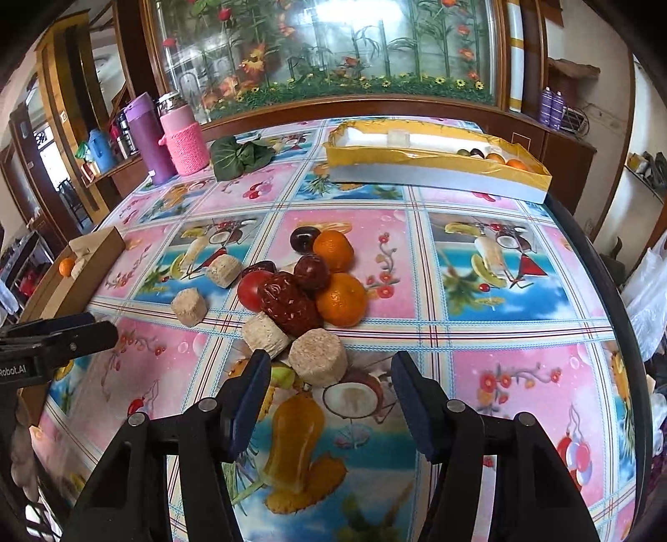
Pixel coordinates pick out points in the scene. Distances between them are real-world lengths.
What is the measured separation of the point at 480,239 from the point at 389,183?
0.427 ft

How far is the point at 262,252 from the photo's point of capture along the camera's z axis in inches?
8.93

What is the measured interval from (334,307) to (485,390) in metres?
0.11

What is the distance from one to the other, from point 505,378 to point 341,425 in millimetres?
104

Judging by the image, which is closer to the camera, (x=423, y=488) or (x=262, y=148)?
(x=423, y=488)

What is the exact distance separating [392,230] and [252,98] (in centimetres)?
132.8

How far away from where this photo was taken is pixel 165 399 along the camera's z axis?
0.14 meters

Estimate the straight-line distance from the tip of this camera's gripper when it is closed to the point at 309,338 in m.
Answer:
0.02

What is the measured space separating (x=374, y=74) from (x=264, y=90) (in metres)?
0.57

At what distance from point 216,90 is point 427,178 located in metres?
1.40

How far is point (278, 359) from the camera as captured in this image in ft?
0.51

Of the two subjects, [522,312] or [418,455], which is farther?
[522,312]

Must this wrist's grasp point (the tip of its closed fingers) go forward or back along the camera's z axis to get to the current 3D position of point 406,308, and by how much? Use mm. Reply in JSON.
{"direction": "forward", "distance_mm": 40}

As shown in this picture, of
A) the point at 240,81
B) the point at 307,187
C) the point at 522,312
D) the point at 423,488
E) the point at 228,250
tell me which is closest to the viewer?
the point at 423,488

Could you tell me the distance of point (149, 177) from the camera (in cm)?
48.7

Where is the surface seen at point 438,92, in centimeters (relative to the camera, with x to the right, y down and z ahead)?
(53.3, -95.5, 89.5)

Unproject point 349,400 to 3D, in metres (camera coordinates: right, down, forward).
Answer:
(0.011, 0.063, 0.134)

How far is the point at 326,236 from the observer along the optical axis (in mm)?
185

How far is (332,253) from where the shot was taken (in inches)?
7.09

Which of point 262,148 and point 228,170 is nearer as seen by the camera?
point 228,170

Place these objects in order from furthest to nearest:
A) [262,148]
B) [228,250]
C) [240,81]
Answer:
[240,81]
[262,148]
[228,250]

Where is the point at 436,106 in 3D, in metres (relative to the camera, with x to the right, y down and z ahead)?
(0.498, -0.847, 0.899)

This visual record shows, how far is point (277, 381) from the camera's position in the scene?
146 mm

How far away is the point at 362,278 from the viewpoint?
19.2 centimetres

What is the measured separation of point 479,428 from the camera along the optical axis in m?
0.06

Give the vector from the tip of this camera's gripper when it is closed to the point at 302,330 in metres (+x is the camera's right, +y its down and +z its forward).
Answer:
(-0.017, -0.011, 0.020)

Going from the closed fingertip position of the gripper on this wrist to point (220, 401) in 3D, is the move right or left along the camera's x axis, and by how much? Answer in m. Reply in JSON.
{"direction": "left", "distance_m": 0.039}
